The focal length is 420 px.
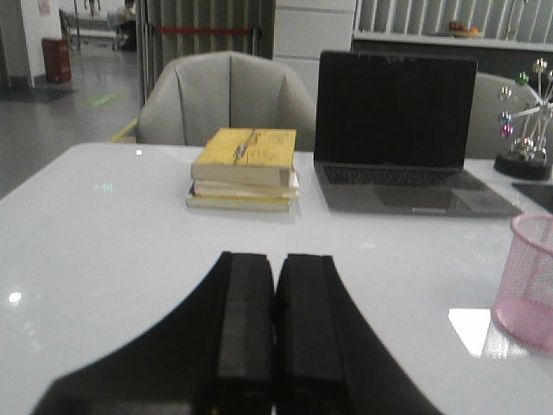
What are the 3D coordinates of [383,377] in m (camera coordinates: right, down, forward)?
(0.018, 0.032, 0.072)

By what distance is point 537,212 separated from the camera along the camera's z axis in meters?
0.686

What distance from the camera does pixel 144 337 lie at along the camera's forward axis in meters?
0.078

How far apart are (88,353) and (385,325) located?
264 mm

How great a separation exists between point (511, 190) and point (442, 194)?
16.6cm

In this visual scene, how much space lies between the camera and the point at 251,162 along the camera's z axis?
619 millimetres

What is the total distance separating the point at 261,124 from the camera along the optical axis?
1.158m

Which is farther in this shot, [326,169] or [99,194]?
[326,169]

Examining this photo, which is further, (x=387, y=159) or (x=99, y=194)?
(x=387, y=159)

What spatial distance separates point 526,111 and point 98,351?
0.864 meters

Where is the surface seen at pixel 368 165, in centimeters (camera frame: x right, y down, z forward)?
(17.9, -4.4, 83.0)

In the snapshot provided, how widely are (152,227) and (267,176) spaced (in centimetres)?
17.3

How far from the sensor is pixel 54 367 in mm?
337

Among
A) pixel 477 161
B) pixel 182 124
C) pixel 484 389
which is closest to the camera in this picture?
pixel 484 389

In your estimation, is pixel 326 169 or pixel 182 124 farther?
pixel 182 124

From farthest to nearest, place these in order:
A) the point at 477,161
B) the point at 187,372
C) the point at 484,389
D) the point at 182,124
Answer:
1. the point at 182,124
2. the point at 477,161
3. the point at 484,389
4. the point at 187,372

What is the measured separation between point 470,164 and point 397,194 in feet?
1.000

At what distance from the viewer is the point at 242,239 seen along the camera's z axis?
1.792 feet

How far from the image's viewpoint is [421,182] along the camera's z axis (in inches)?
29.64

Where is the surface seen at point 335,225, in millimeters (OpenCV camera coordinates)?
(83, 52, 598)

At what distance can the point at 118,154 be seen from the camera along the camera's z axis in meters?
0.831

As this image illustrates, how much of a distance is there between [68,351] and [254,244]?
240mm

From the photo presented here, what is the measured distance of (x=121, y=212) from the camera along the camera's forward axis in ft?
1.957
